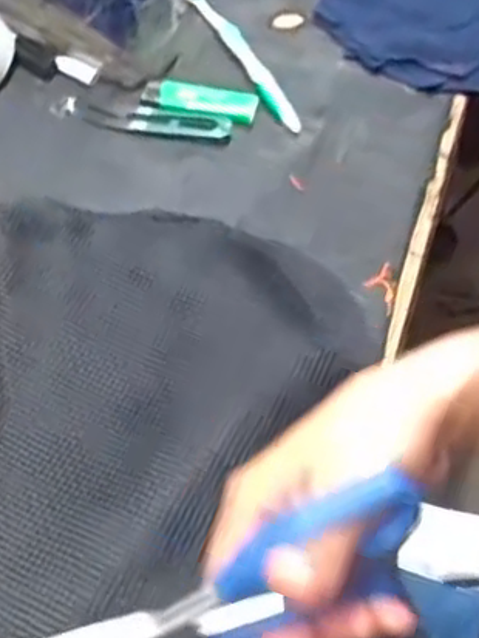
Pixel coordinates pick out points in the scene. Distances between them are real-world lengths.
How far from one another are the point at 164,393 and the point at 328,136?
24.3cm

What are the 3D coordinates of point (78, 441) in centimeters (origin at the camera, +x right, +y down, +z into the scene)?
(-8.0, 6.0, 43.7)

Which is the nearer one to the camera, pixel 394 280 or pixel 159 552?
pixel 159 552

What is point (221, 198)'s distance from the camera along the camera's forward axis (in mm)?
569

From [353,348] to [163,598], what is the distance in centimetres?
17.6

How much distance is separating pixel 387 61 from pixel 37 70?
9.96 inches

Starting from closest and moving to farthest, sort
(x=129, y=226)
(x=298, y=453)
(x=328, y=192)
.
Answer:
(x=298, y=453), (x=129, y=226), (x=328, y=192)

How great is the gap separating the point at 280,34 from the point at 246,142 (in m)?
0.110

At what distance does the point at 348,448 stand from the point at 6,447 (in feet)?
0.577

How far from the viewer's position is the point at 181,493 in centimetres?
43.0

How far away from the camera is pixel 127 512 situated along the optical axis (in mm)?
420

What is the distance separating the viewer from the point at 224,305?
499 mm

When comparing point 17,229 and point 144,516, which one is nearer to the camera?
point 144,516

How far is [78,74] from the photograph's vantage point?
624 mm

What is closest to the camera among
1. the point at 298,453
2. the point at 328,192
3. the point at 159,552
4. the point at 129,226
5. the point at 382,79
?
the point at 298,453

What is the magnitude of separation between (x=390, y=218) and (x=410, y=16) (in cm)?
18.8

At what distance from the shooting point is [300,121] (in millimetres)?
615

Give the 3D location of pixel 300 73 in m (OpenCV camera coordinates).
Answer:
(0.043, -0.176, 0.637)

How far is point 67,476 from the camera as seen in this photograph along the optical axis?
42.4 cm

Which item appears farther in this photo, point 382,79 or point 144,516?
point 382,79

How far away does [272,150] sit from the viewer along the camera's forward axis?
60.3 centimetres

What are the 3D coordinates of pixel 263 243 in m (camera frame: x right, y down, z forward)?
(0.014, -0.047, 0.552)

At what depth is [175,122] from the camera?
0.603 meters
